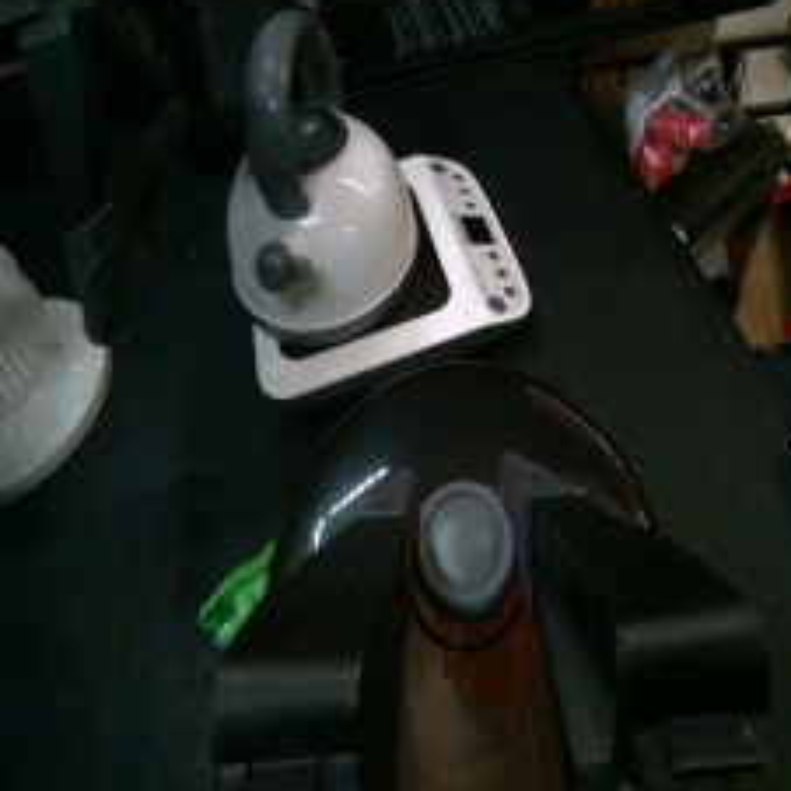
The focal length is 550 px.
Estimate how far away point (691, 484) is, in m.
0.336
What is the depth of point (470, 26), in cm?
70.8
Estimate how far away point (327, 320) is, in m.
0.345
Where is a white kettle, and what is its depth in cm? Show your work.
Pixel: (323, 225)
Edges: (236, 178), (400, 178)
Span in pixels = 400 - 236 = 164 px
Real span ≈ 10.3 cm
Distance from the camera = focal length × real span / span in pixels = 550 × 10.3 / 164 = 34.5 cm
